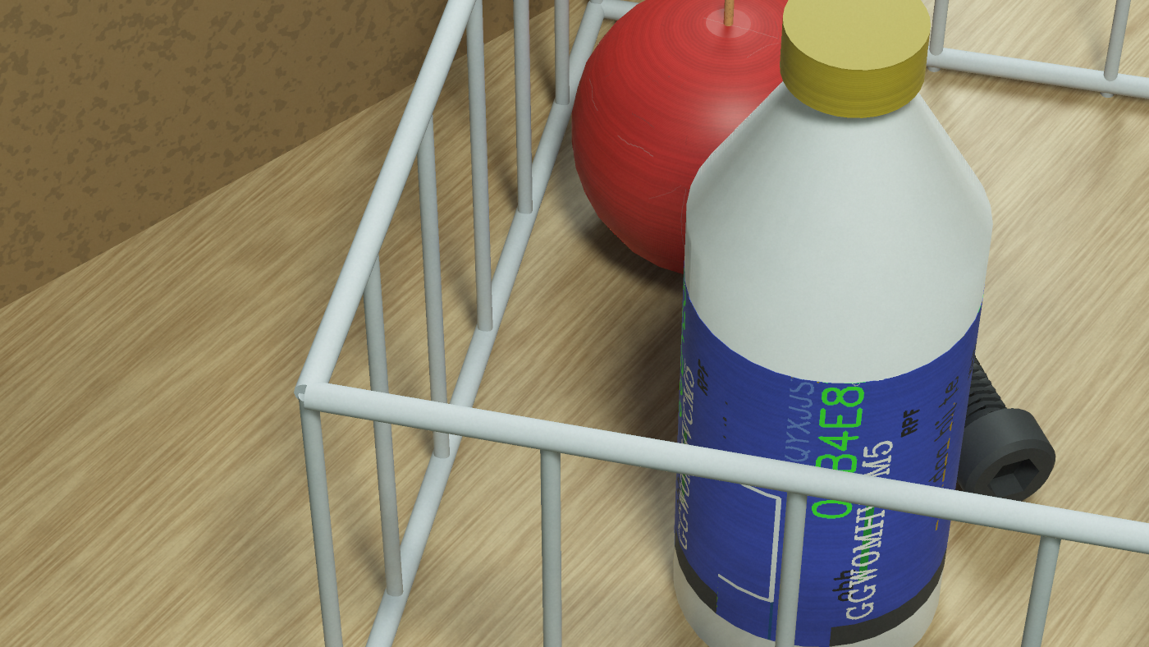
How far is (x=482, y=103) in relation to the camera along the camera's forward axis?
0.711m

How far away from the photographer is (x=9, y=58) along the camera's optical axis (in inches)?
28.90

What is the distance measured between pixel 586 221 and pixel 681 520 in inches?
5.50

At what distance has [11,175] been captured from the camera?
0.759 m

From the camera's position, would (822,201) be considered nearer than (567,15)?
Yes

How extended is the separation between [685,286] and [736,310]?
26 millimetres

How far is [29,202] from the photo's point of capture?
0.769 m

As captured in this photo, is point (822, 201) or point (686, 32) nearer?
point (822, 201)

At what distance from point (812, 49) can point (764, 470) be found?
3.35 inches

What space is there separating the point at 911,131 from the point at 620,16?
0.271 metres

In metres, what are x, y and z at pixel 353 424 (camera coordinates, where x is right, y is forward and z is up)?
(-0.058, 0.757, -0.026)

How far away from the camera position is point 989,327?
0.780 meters

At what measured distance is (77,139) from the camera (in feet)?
2.519

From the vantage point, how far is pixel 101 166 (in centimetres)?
78.0

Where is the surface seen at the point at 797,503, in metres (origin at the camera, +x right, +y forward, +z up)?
(0.044, 0.579, -0.036)

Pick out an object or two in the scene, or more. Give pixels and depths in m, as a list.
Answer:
- bottle (829,332): 0.610 m

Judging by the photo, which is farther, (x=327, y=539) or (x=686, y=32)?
(x=686, y=32)

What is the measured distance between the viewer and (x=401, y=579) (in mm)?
707
